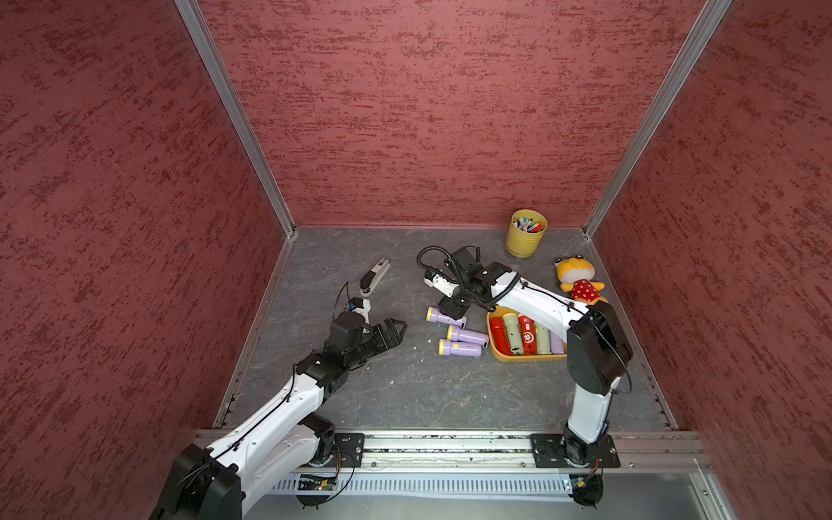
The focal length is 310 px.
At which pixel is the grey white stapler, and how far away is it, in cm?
(381, 268), 106.7 cm
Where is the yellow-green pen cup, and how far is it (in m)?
(526, 230), 1.050 m
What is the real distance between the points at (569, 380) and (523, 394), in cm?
14.3
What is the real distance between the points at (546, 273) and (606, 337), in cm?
58.3
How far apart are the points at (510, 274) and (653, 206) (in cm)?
60.8
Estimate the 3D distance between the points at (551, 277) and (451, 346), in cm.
45.7
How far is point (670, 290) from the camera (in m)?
0.866
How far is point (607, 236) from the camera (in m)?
1.162
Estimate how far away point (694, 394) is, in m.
0.787
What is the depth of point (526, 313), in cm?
59.0
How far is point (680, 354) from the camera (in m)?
0.825
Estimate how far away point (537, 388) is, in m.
0.860
